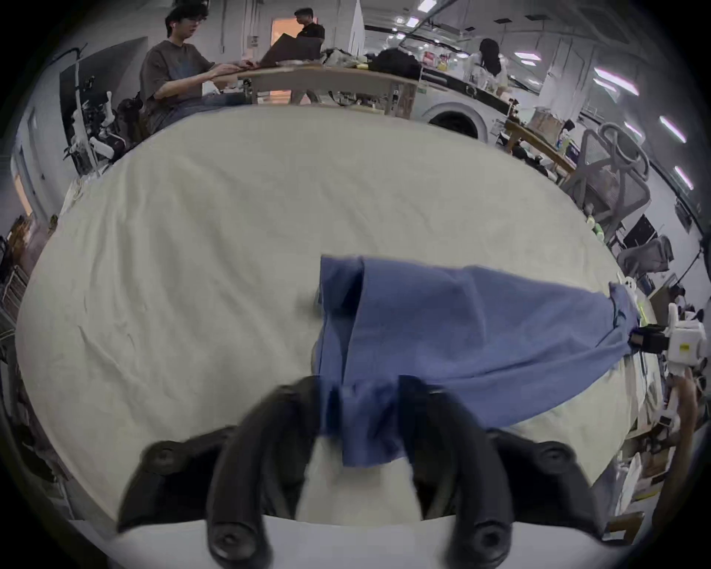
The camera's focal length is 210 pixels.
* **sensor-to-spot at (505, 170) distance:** 49 centimetres
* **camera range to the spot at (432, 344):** 15 centimetres
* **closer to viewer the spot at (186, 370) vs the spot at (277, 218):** the spot at (186, 370)
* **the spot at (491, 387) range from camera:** 14 centimetres
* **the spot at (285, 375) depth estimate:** 13 centimetres
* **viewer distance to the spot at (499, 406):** 13 centimetres
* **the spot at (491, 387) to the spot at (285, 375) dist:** 16 centimetres
